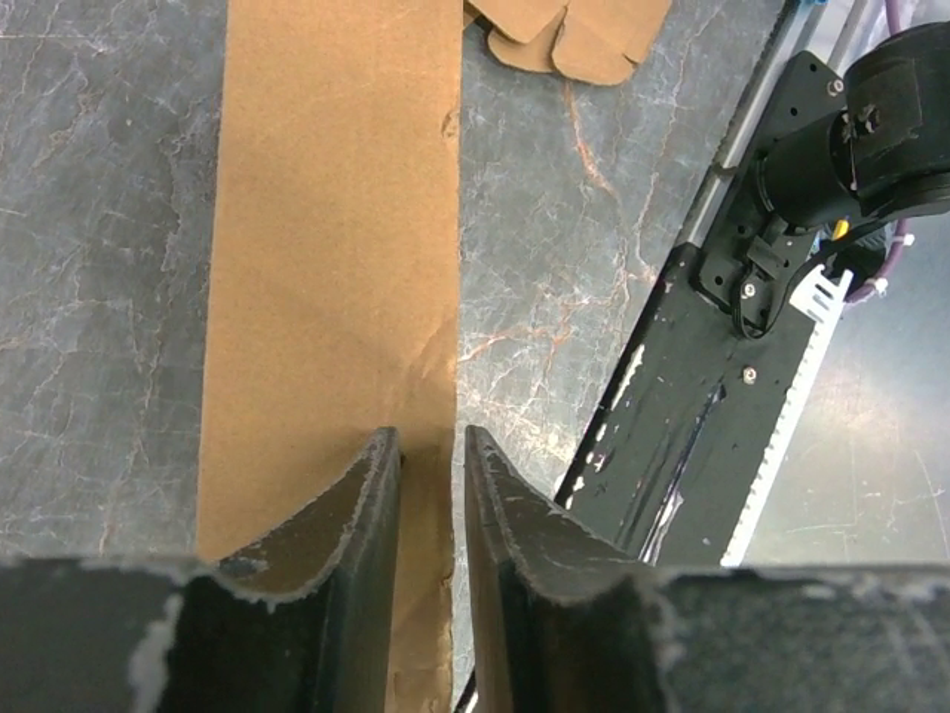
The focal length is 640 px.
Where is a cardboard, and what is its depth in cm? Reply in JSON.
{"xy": [333, 282], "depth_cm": 15.6}
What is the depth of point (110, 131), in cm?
31.8
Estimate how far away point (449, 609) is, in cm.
15.3
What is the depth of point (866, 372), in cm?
44.8
